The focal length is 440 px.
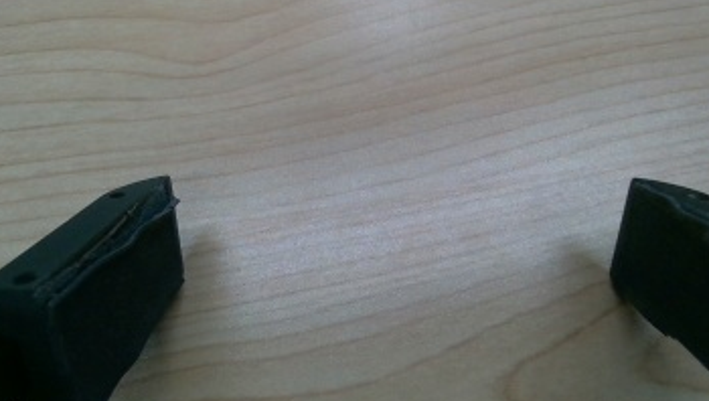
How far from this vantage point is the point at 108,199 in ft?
0.248

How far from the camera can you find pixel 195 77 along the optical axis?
12.0 centimetres

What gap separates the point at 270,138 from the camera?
11.3 cm

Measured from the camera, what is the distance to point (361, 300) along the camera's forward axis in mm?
98

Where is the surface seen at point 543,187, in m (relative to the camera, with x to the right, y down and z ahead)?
(0.046, -0.003, 0.107)

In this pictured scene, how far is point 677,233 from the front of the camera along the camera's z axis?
67 millimetres

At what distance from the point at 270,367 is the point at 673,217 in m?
0.078

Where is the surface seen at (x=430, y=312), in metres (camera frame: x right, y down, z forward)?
(0.016, 0.024, 0.096)

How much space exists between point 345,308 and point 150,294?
0.131 ft

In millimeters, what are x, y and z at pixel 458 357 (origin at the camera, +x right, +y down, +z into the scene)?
(22, 33, 93)

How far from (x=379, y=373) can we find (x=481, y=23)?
9.9 cm

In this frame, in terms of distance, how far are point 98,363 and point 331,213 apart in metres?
0.056

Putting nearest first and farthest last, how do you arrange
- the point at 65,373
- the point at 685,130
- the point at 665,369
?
the point at 65,373, the point at 665,369, the point at 685,130

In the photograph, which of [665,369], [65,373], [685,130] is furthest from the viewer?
[685,130]

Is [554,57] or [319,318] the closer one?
[319,318]

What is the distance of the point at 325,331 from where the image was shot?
0.095 meters

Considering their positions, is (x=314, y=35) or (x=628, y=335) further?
(x=314, y=35)

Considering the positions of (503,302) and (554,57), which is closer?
(503,302)

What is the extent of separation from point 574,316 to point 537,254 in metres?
0.015

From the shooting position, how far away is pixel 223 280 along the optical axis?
100 millimetres

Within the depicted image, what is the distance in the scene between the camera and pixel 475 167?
0.109 meters

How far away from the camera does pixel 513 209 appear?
0.345ft

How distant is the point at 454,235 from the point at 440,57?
0.052 metres
